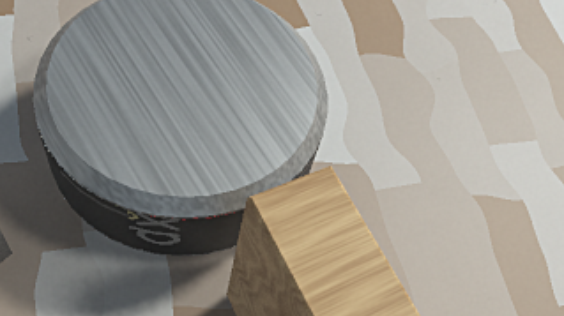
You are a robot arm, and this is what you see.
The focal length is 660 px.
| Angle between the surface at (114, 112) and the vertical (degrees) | 90 |
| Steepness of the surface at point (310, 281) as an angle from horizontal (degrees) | 0 |
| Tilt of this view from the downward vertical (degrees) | 32 |
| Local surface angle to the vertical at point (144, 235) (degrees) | 0 |
